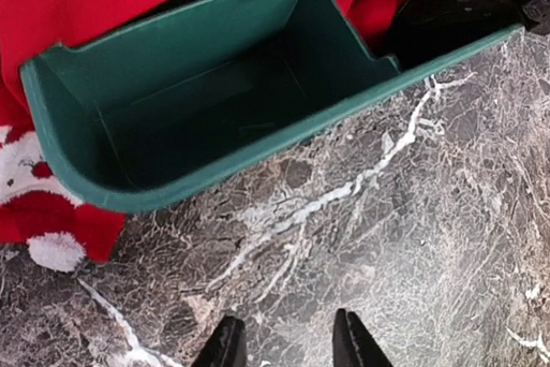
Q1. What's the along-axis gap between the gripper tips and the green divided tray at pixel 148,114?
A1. Approximately 10.8 cm

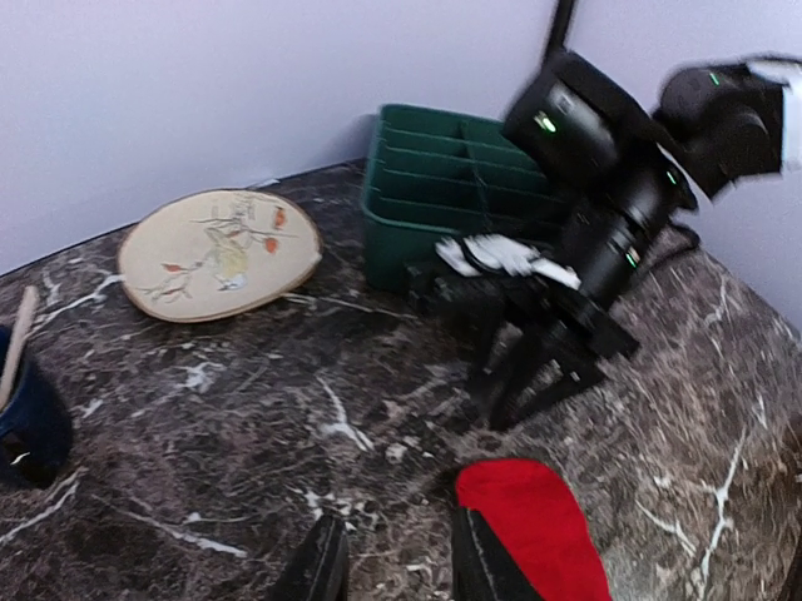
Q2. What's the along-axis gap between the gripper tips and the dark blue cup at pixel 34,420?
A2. Approximately 8.8 cm

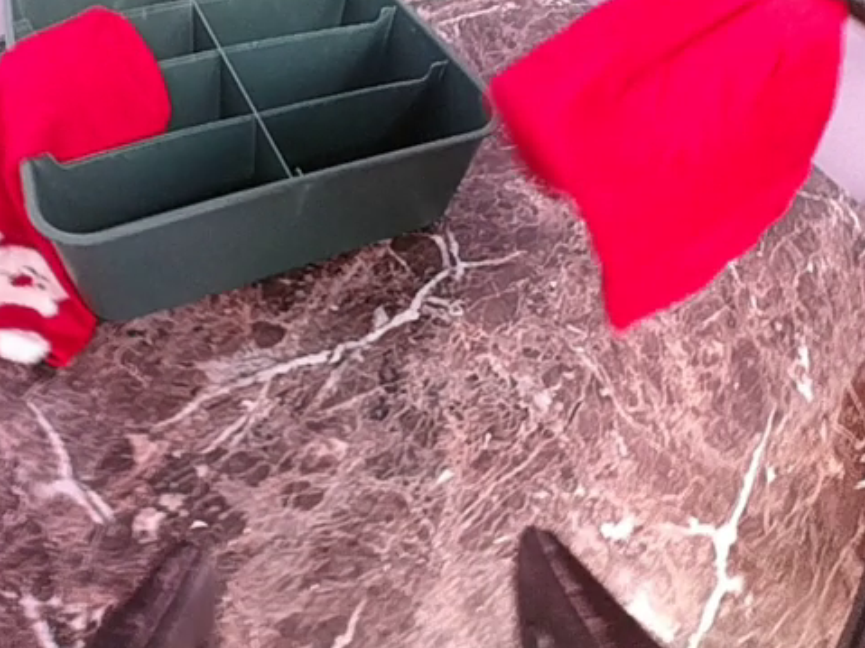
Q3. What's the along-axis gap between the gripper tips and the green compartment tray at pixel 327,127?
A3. Approximately 26.9 cm

